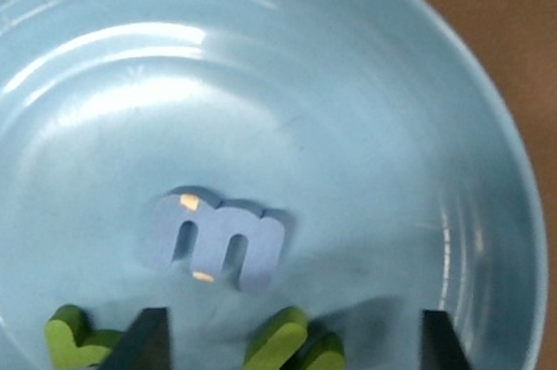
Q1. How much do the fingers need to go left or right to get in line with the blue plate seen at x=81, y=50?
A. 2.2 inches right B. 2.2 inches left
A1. B. 2.2 inches left

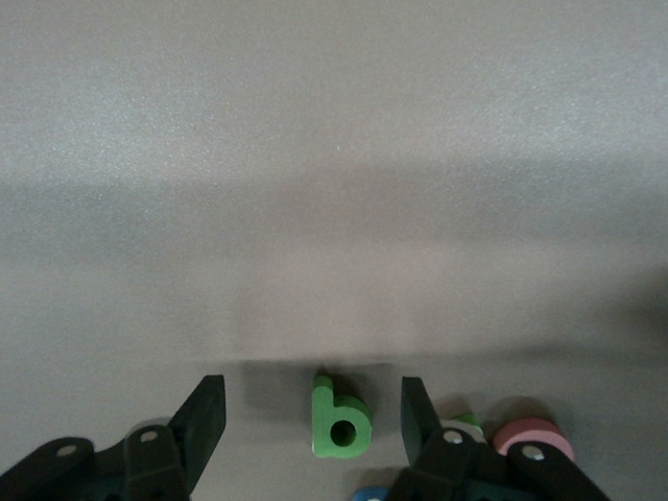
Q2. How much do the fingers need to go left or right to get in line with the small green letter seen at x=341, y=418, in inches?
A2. 0.5 inches right

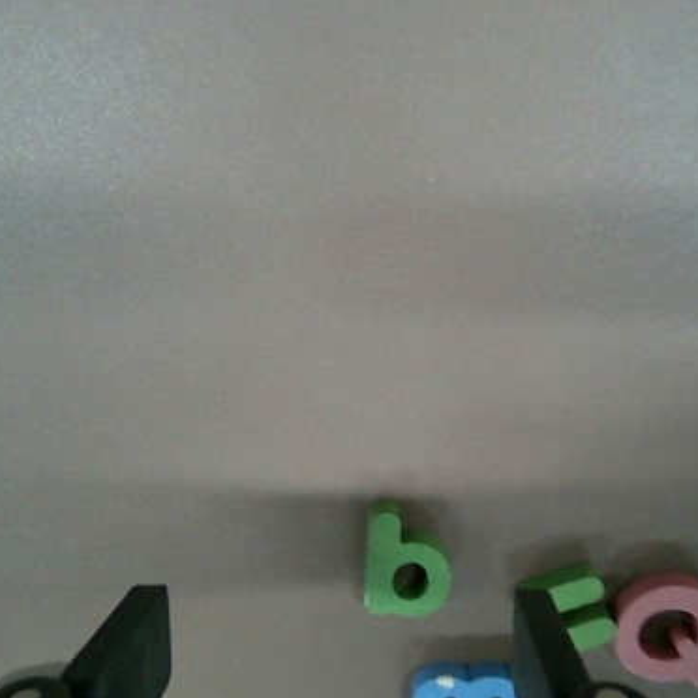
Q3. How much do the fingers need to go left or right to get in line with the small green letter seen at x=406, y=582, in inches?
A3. 0.6 inches right

